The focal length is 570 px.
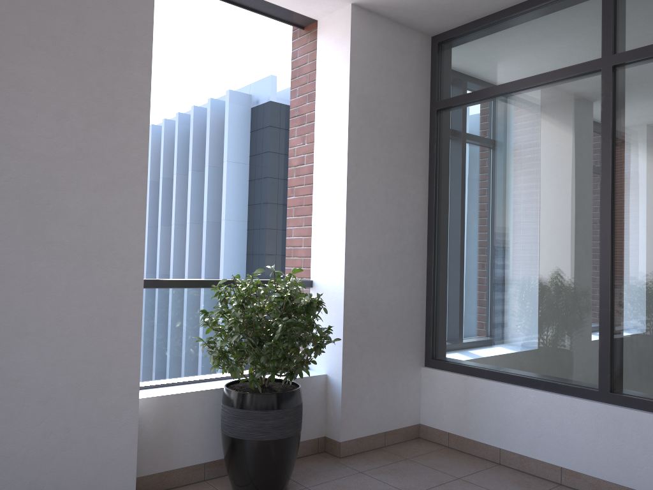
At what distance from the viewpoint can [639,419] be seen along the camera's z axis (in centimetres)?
290

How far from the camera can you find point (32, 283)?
2452mm

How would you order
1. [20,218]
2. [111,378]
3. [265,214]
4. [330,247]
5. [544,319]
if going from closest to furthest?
[20,218], [111,378], [544,319], [330,247], [265,214]

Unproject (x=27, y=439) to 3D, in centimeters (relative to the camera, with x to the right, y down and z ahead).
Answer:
(-129, 83, 243)

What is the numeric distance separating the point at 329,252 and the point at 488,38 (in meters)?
1.79

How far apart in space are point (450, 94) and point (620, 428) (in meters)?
2.38

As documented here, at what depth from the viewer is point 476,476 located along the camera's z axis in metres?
3.30

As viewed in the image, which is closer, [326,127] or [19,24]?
[19,24]

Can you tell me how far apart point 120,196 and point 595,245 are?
2550mm

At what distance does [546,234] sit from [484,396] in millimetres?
1102

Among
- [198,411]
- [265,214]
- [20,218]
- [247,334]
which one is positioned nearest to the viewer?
[20,218]

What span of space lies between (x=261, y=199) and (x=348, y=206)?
61.6 meters

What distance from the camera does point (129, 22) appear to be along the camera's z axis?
2733 mm

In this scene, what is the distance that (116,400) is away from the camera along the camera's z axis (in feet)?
8.77

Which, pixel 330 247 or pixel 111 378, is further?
pixel 330 247

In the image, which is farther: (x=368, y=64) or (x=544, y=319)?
(x=368, y=64)

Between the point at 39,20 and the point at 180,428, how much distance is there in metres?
2.10

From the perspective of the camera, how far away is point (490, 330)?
368 cm

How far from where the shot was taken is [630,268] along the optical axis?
3.03 m

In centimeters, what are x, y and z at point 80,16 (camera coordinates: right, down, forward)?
(-113, -105, 259)

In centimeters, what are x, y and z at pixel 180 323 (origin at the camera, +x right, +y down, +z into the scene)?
(-84, 45, 325)

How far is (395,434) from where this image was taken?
386 cm

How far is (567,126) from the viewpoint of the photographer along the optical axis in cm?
333
